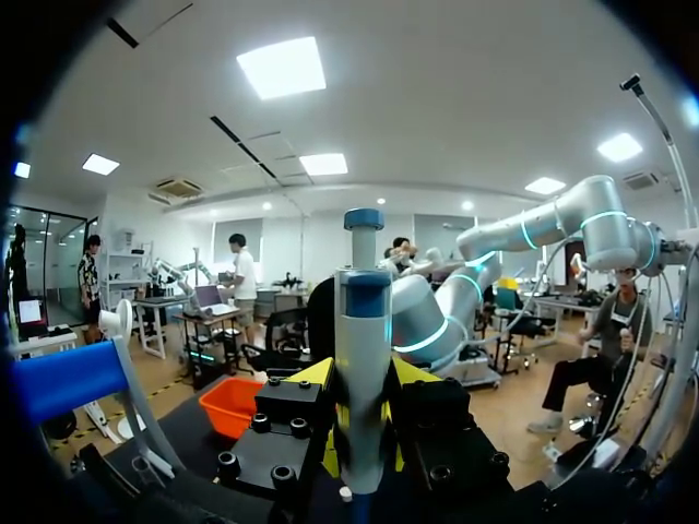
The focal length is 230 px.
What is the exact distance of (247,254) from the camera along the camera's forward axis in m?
2.746

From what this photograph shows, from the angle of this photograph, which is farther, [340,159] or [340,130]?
[340,159]

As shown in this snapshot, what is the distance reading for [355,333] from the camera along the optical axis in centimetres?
8.8

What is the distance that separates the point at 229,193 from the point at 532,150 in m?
4.895

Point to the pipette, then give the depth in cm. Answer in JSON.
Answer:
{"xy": [363, 361], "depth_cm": 8.7}

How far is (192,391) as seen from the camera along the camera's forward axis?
60.96 inches

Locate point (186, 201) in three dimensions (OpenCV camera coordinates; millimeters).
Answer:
(-3600, -1488, 3623)

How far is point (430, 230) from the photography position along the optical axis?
5.229 meters

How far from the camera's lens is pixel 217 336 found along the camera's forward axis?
94.89 inches

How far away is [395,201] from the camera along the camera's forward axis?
14.528 feet

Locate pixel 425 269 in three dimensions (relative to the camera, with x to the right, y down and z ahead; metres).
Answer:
(0.474, -0.031, 1.655)

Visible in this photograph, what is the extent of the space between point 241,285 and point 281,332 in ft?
3.817

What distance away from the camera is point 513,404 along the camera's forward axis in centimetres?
143.9

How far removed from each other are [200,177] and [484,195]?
4.878 m

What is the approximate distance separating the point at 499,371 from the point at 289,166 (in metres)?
3.766

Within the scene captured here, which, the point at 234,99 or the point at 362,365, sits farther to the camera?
the point at 234,99

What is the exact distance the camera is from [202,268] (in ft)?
9.096

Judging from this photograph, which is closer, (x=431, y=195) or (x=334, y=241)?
(x=431, y=195)
